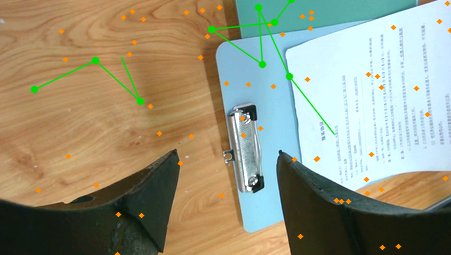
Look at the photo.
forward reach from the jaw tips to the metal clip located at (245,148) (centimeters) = 5.3
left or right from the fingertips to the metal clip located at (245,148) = right
